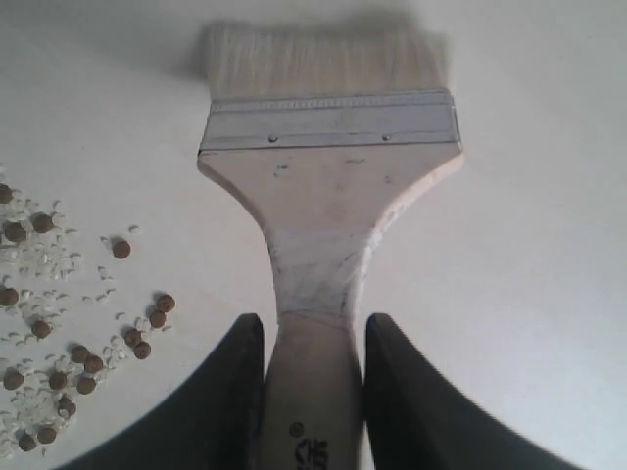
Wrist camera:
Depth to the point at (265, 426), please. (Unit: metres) It's roughly 0.095 meters from the lens.
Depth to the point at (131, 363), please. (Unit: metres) It's roughly 0.234 meters from the lens.
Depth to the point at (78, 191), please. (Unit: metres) It's roughly 0.219 meters from the lens.
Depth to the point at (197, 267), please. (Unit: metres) It's roughly 0.231 meters from the lens.
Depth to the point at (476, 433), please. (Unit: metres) It's roughly 0.071 meters from the lens.
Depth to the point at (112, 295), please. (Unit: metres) It's roughly 0.227 meters from the lens.
